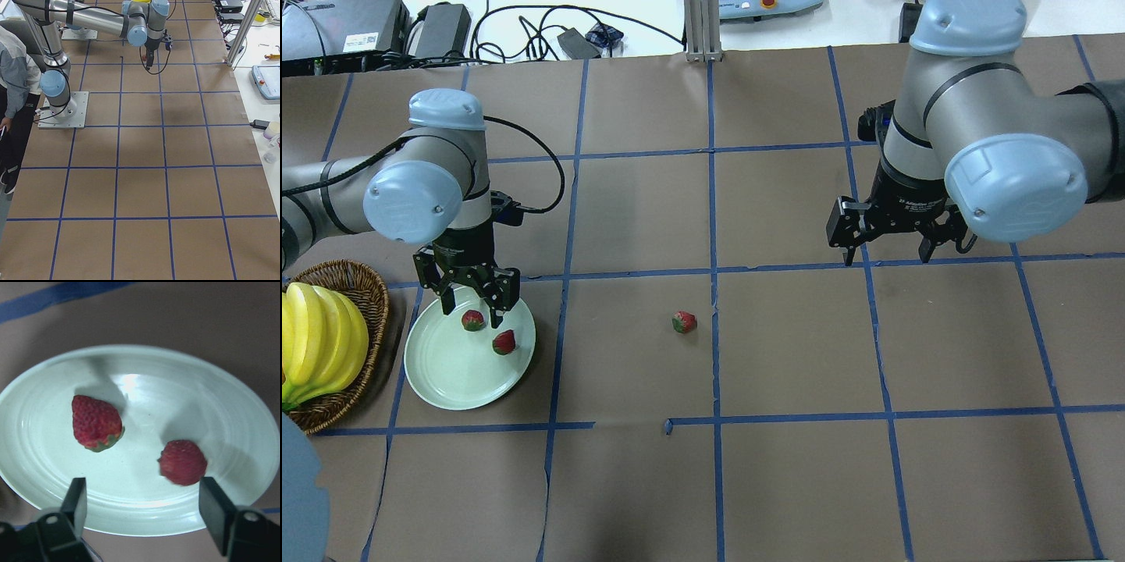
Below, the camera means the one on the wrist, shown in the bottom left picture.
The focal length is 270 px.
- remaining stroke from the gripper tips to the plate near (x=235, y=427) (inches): 1
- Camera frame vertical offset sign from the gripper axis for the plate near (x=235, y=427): up
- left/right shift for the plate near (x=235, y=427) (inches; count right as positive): 2
